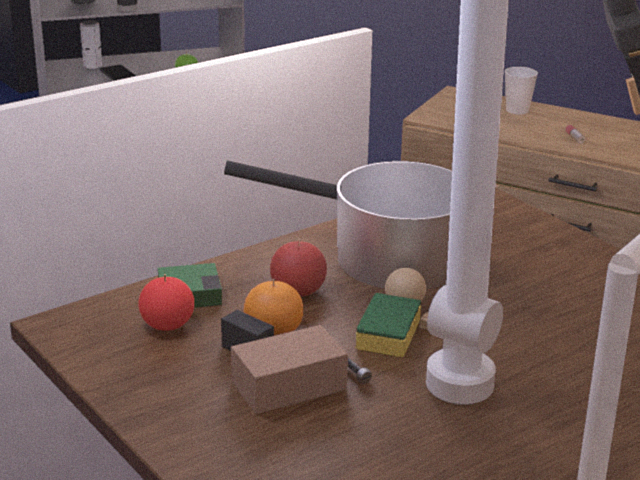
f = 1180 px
Q: What depth would a depth sensor at the camera report for the box near (289, 368)?
A: About 1.40 meters.
Q: How far is the pot near (376, 235) from where the picture was taken?
A: About 1.65 meters.
Q: Distance, the point at (276, 184) to the pot near (376, 235)?
A: About 0.18 meters.
Q: Need the farther of the bolt near (360, 372) and the point at (276, 184) from the camera.
A: The point at (276, 184).
Q: Report the depth value at the sponge near (388, 325).
A: About 1.53 meters.
Q: Between the point at (362, 258) and the point at (616, 444), which is further from where the shot was taken?
A: The point at (362, 258).
